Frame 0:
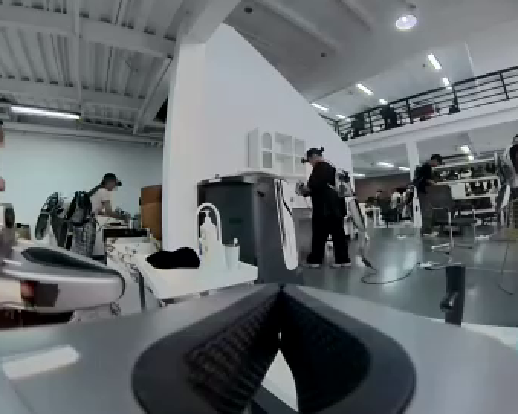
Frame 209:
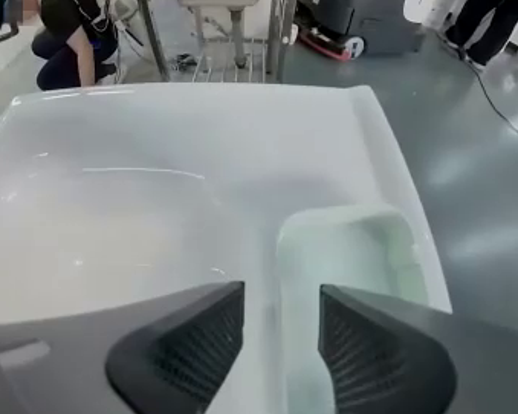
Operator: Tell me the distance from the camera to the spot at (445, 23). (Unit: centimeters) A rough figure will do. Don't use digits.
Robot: One hundred thirty centimetres.
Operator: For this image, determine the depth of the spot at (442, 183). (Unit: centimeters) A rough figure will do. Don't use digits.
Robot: Seventy centimetres.
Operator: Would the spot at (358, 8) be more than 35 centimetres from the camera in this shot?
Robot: Yes.
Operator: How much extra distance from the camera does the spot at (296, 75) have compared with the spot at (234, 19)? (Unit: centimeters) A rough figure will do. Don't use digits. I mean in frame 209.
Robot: Nineteen centimetres.
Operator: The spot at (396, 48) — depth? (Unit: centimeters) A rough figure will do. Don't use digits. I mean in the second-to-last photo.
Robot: Four hundred seventy-three centimetres.
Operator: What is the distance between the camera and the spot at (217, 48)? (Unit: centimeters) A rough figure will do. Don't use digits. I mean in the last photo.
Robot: One hundred twelve centimetres.
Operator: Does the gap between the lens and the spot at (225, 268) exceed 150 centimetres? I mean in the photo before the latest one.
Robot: No.
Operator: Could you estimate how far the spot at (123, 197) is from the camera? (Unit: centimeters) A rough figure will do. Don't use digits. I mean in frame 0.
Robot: Four hundred thirty-three centimetres.
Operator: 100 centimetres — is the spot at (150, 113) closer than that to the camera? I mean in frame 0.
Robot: No.
